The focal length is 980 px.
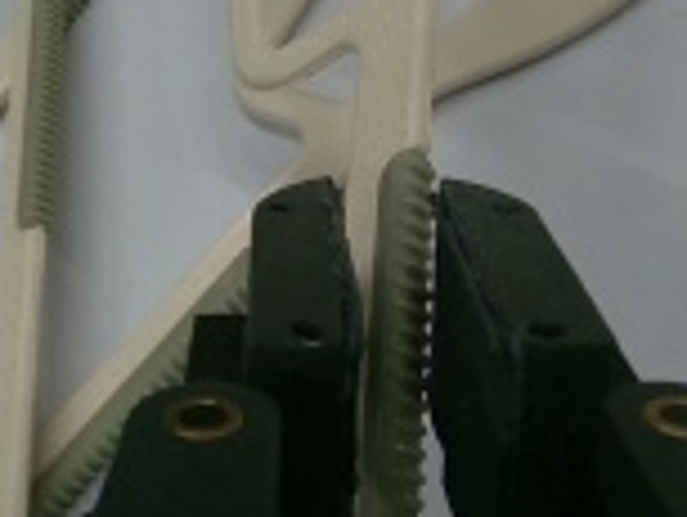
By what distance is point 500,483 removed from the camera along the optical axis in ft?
0.250

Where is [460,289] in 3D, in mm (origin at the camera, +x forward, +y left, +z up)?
(85, -10, -3)

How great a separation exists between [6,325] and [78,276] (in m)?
0.015

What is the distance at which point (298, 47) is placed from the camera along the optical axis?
17.8cm

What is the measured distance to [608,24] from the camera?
166 mm

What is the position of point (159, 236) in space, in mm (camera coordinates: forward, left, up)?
(172, 33, 4)

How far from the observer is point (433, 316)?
9.3 centimetres

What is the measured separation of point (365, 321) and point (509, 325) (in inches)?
0.90

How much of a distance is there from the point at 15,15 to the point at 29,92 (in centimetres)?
2.5

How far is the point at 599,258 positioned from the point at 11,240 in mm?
104

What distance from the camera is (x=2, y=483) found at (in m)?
0.152

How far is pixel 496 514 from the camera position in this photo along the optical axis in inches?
3.03

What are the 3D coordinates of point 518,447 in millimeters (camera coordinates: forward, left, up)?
(74, -13, -14)

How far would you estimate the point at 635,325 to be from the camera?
0.470ft

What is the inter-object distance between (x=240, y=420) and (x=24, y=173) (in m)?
0.130

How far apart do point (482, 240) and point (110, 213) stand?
10.6 centimetres

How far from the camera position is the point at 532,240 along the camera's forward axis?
3.44 inches

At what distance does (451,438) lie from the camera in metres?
0.086
